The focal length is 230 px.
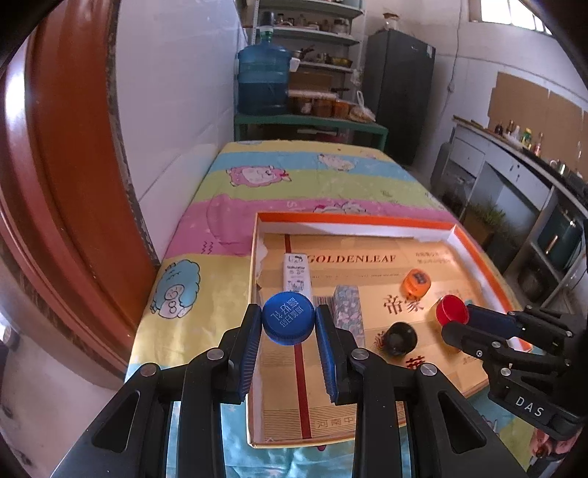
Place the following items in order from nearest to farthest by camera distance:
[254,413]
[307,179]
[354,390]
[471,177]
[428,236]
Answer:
[354,390] → [254,413] → [428,236] → [307,179] → [471,177]

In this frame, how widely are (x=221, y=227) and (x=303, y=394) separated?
0.719ft

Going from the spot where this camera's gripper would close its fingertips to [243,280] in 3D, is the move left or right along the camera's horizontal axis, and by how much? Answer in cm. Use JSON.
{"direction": "left", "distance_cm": 4.7}

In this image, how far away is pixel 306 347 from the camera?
172 millimetres

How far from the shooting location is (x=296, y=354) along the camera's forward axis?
0.551 feet

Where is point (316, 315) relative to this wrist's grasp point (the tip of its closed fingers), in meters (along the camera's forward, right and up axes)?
(-0.018, 0.014, 0.003)

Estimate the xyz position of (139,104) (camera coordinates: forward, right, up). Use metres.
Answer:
(0.153, -0.151, 0.148)

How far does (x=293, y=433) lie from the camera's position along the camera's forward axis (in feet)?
0.396

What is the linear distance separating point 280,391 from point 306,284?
0.095 m

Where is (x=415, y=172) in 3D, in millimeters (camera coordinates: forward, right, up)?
(2090, 1368, 868)

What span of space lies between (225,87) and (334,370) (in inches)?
34.10

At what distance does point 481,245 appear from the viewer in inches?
40.32

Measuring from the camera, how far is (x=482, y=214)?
3.353 feet

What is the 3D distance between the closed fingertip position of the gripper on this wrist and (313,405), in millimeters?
79

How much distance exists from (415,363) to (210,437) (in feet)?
0.614

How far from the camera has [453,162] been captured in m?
1.202

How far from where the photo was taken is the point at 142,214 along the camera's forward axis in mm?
196

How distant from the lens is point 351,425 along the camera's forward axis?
125mm

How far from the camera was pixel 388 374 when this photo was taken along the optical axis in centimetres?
6.1

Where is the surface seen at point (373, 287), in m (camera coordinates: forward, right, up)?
(0.221, 0.087, -0.037)

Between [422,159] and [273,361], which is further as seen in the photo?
[422,159]

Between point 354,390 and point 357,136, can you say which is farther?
point 357,136

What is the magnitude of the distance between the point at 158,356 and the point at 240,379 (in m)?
0.135

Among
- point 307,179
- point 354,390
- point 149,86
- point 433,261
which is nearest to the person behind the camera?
point 354,390

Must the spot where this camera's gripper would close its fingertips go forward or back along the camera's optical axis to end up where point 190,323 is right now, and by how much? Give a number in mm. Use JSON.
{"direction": "forward", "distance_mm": 50}

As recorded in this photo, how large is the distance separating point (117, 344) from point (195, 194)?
285 millimetres

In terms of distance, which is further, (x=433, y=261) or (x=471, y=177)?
(x=471, y=177)
